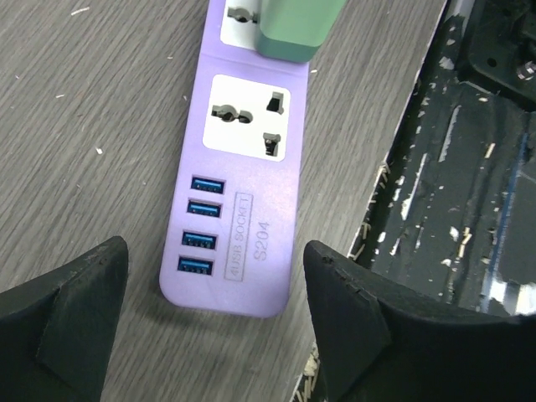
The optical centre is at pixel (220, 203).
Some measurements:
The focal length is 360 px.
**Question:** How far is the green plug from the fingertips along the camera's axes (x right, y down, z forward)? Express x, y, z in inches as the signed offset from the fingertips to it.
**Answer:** (1.2, -3.3, -0.6)

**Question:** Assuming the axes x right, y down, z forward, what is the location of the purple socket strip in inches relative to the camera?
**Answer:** (0.1, 0.8, 5.2)

